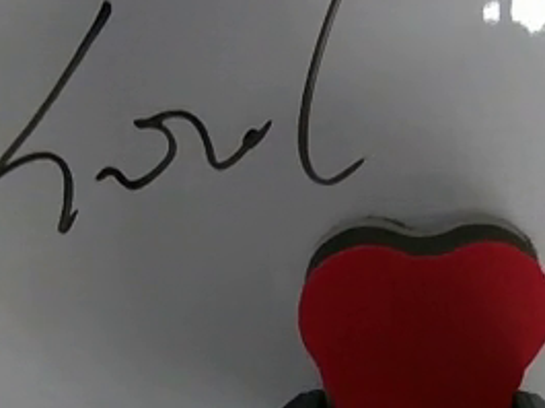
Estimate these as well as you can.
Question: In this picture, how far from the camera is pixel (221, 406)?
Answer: 6.0 in from the camera.

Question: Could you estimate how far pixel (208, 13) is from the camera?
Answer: It's about 5.1 in away.

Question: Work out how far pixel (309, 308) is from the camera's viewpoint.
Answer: Close to 5.2 in.

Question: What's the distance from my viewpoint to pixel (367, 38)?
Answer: It's 5.0 in away.

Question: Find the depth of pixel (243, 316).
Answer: Looks like 5.7 in.

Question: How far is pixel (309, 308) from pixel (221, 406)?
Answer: It's about 1.3 in.

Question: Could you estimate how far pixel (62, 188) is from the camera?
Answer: 5.6 in from the camera.

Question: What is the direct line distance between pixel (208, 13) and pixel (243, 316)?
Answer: Best guess: 2.0 in.

